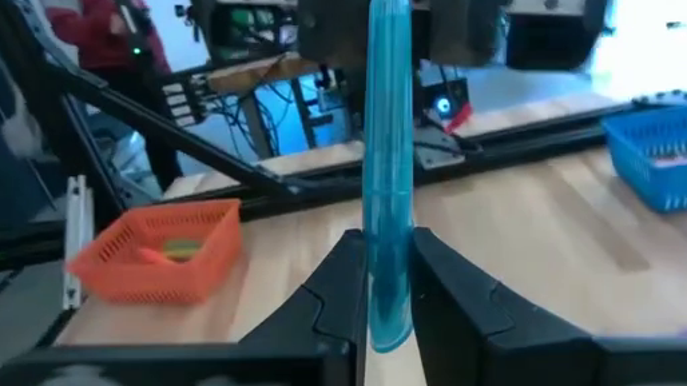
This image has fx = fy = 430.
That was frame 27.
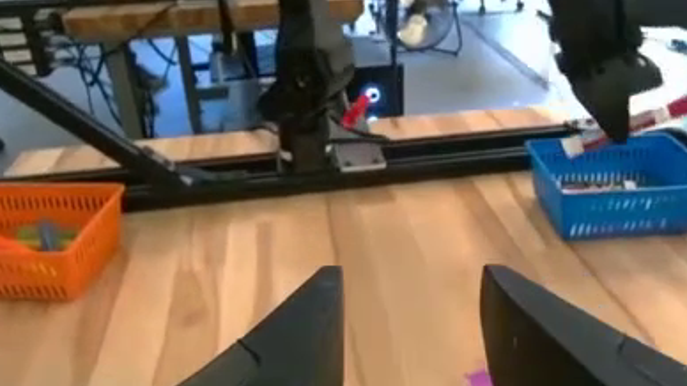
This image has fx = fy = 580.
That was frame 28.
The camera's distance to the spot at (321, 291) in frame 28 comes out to 0.091 m.
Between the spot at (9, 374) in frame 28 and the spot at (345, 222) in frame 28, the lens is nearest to the spot at (9, 374) in frame 28.
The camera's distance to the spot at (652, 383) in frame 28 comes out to 0.063 m.
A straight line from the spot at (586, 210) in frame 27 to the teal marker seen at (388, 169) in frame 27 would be 0.388 m long.
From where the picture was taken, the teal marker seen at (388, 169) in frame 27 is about 0.101 m away.
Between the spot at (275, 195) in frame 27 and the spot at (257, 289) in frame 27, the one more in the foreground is the spot at (257, 289) in frame 27.
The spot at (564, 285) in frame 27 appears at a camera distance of 0.343 m.
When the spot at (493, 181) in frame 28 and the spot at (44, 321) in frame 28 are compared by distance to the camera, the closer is the spot at (44, 321) in frame 28.
